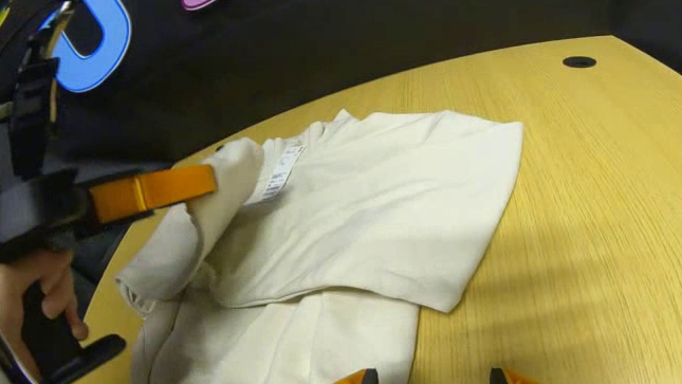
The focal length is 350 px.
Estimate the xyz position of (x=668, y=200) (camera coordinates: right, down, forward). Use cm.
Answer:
(24.0, -0.1, 16.6)

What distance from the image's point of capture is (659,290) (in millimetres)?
129

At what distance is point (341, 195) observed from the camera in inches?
13.89

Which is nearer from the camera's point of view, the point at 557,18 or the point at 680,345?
the point at 680,345

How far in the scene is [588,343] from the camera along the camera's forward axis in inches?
5.33

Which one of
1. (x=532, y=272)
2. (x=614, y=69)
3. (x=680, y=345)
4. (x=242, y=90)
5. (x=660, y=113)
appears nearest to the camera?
(x=680, y=345)

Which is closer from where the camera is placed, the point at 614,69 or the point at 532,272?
the point at 532,272

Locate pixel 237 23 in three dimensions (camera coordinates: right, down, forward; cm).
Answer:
(-20.3, -33.5, 51.9)

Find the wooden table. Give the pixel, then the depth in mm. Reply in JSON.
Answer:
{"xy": [679, 259], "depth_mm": 132}

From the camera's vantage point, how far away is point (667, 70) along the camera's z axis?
27.7 centimetres

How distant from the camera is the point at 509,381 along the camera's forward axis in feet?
0.351

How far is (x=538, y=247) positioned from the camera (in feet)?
0.670

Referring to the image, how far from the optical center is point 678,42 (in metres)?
0.332

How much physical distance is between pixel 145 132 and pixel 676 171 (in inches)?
36.87

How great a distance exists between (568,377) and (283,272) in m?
0.244

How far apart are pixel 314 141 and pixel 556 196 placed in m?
0.361

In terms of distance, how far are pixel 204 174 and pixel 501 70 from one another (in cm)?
44.6

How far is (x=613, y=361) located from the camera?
11.8cm
